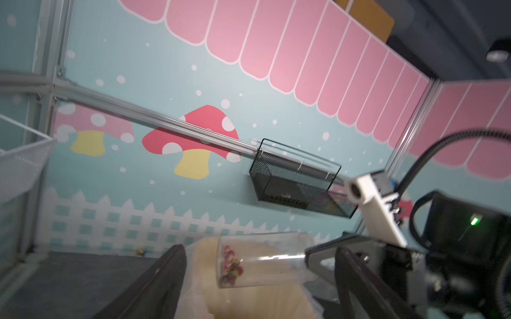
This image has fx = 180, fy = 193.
Aligning with the dried flower tea near (231, 265). Lateral correction? Vertical correction?
left: 0.031 m, then down: 0.110 m
